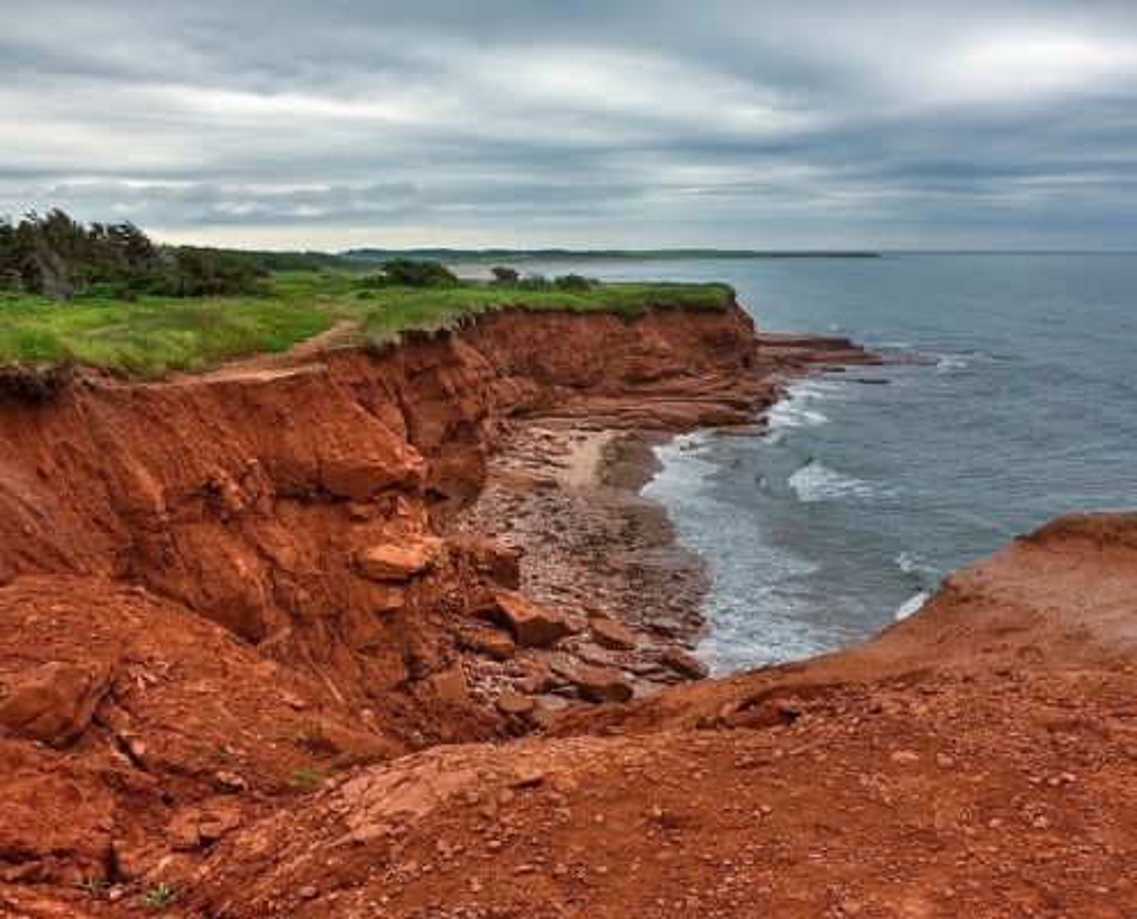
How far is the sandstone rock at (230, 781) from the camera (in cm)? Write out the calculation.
Edges: (213, 777), (247, 785)
Real size ≈ 34.2 cm
Size in the image = √((247 − 213)² + (785 − 777)²) = 35 px
Focal length ≈ 970 px
Distance from the camera = focal length × real size / size in the image = 970 × 34.2 / 35 = 947.8 cm
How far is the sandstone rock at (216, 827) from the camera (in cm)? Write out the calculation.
Edges: (197, 832), (240, 823)
Real size ≈ 39.2 cm
Size in the image = √((240 − 197)² + (832 − 823)²) = 44 px
Distance from the camera = focal length × real size / size in the image = 970 × 39.2 / 44 = 864.2 cm
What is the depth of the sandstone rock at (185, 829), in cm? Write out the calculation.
Edges: (186, 808), (186, 851)
Real size ≈ 37.5 cm
Size in the image = 851 − 808 = 43 px
Distance from the camera = focal length × real size / size in the image = 970 × 37.5 / 43 = 845.9 cm
